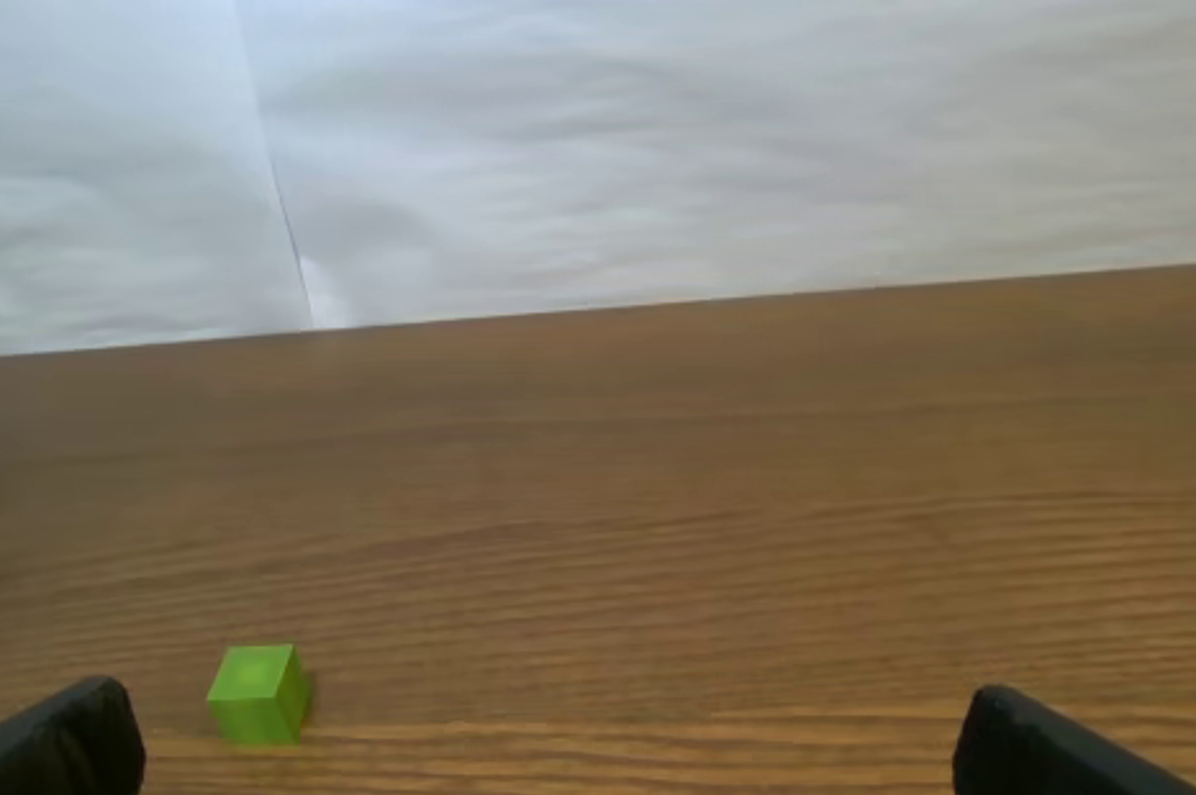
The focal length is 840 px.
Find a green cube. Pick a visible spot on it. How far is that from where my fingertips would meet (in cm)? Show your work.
Where the fingertips would meet: pixel (551, 719), depth ≈ 9.8 cm
Green cube: pixel (260, 693), depth ≈ 30.4 cm
Ahead = object depth − fingertip depth = 30.4 − 9.8 = 20.6 cm
Right of the fingertips ≈ -10.5 cm
Down from the fingertips ≈ 5.2 cm
Distance = √(ahead² + right² + down²) = √(20.6² + (-10.5)² + 5.2²) = 23.7 cm
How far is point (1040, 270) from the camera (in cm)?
60.5
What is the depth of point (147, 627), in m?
0.381
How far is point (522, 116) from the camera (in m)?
0.562
